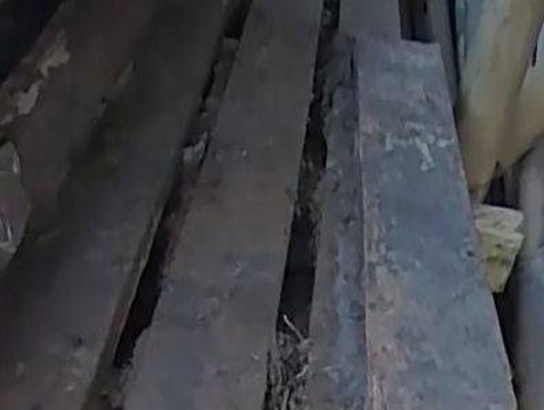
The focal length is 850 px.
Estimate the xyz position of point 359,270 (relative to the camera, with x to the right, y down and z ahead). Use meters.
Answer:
(0.061, 0.046, 0.592)

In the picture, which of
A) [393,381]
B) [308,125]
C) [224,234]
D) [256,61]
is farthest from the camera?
[256,61]

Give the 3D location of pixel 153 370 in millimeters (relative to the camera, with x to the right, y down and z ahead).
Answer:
(-72, 101, 513)

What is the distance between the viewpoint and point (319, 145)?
0.75 metres

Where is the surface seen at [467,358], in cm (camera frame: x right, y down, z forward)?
(11.8, 9.2, 50.2)

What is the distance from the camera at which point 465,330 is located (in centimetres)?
51.9

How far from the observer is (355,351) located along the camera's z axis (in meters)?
0.53

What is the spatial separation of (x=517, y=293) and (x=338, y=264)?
0.906 ft

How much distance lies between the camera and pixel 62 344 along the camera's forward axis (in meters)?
0.50

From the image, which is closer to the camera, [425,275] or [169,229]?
[425,275]

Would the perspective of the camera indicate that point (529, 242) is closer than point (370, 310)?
No

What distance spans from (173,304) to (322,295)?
100mm

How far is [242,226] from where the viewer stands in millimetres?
630

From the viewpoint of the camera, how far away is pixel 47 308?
20.76 inches

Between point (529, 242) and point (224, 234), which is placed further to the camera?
point (529, 242)

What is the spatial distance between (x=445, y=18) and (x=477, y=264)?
113.3 cm

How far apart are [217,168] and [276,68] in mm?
172

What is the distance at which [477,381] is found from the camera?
0.49 meters

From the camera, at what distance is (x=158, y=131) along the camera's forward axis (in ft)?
2.27

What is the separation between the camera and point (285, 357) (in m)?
0.52

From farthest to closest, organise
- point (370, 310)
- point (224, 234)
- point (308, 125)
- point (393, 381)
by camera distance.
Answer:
1. point (308, 125)
2. point (224, 234)
3. point (370, 310)
4. point (393, 381)

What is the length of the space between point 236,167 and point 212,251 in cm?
9.3

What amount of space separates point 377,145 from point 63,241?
27.5cm
